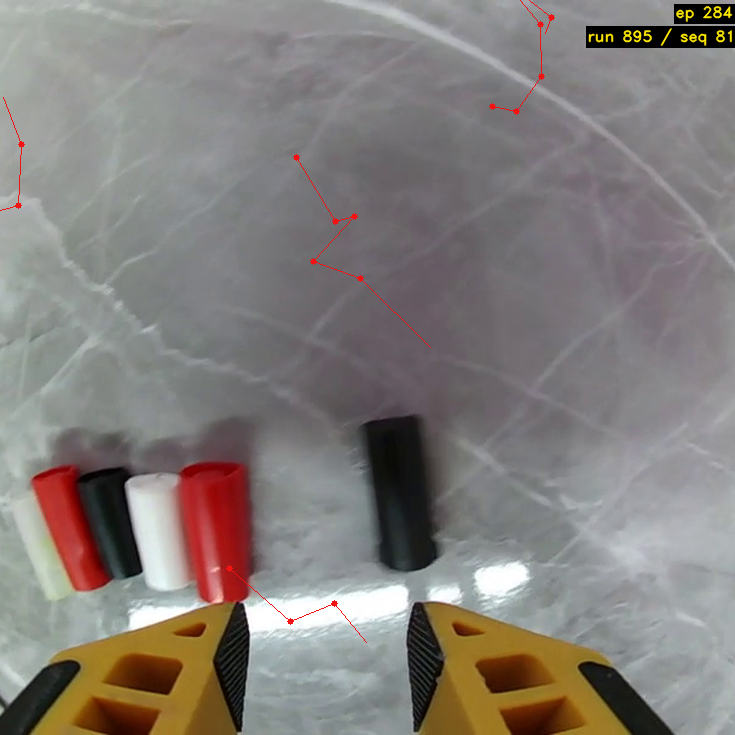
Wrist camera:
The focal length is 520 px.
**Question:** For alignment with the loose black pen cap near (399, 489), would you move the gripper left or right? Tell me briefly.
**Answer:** Going by the photo, right.

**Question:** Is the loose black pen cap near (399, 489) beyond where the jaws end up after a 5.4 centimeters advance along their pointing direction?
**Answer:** Nope

